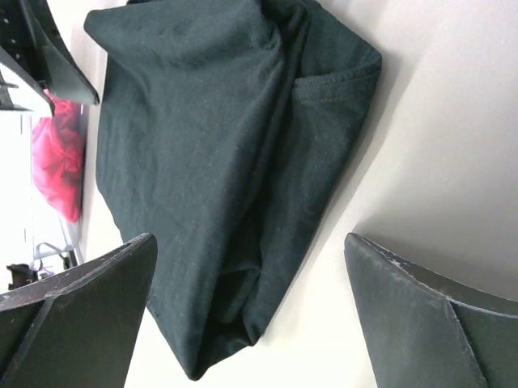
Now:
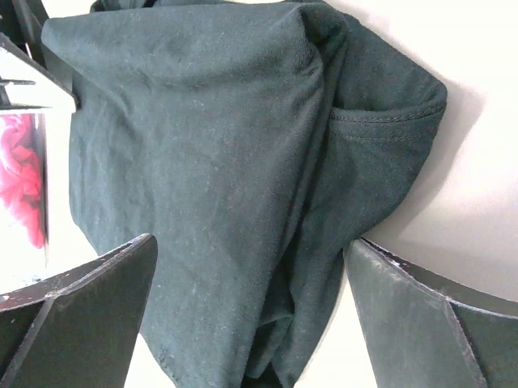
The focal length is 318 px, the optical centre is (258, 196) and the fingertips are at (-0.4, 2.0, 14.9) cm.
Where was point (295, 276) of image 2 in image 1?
[264, 232]
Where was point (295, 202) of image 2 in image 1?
[259, 160]
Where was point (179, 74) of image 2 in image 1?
[179, 52]
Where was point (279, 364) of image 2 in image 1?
[246, 312]
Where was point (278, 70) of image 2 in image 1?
[250, 46]
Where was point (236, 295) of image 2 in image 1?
[204, 236]
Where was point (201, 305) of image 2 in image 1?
[180, 249]
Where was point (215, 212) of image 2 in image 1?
[199, 170]
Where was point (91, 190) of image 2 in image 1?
[112, 159]
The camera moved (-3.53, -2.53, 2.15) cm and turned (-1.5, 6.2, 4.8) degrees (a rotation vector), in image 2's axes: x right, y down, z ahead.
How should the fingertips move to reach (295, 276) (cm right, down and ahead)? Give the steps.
Match in image 1: (264, 232)
Lens distortion: small
Without the rotation = (264, 232) rotated by (1.5, -6.2, -4.8) degrees = (232, 225)
Shift in x = 232 - 295 = -63 px
Pixels from centre = 232 - 258 = -26 px
Depth = (focal length * move right - pixels from centre * move ahead) / shift = (318 * (-3.53) - (-26) * 2.15) / (-63) = (-1122.54 - (-55.9)) / (-63) = -1066.64 / (-63) = 16.9 cm
Right of the camera = (x - centre x) * depth / focal length = (295 - 258) * 16.9 / 318 = 2.0 cm
Down from the camera = (y - centre y) * depth / focal length = (276 - 196) * 16.9 / 318 = 4.3 cm
From the fingertips = (right, down, depth) - fingertips = (2.0, 4.3, 16.9) - (-0.4, 2.0, 14.9) = (2.4, 2.3, 2.0) cm
Between the fingers? no
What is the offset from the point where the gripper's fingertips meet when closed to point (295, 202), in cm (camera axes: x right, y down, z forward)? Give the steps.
Match in image 1: (259, 160)
Lens distortion: small
Without the rotation = (259, 160) rotated by (1.5, -6.2, -4.8) degrees = (221, 153)
Shift in x = 221 - 295 = -74 px
Pixels from centre = 221 - 258 = -37 px
Depth = (focal length * move right - pixels from centre * move ahead) / shift = (318 * (-3.53) - (-37) * 2.15) / (-74) = (-1122.54 - (-79.55)) / (-74) = -1042.99 / (-74) = 14.1 cm
Right of the camera = (x - centre x) * depth / focal length = (295 - 258) * 14.1 / 318 = 1.6 cm
Down from the camera = (y - centre y) * depth / focal length = (202 - 196) * 14.1 / 318 = 0.3 cm
From the fingertips = (right, down, depth) - fingertips = (1.6, 0.3, 14.1) - (-0.4, 2.0, 14.9) = (2.0, -1.7, -0.8) cm
Between the fingers? maybe
